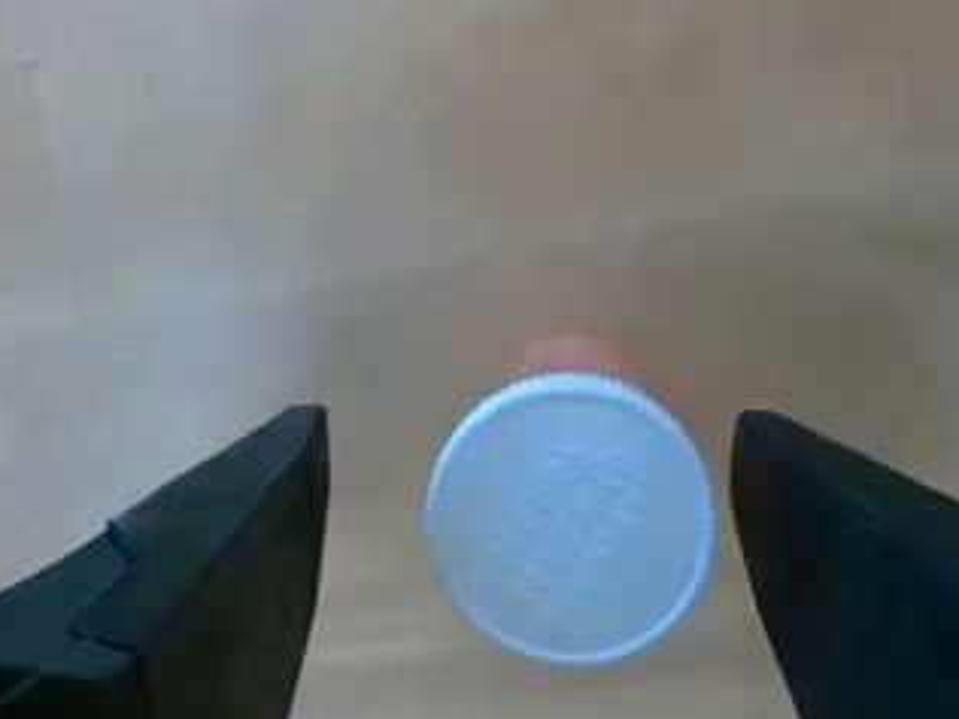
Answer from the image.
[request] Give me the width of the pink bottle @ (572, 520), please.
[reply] 1.1 inches.
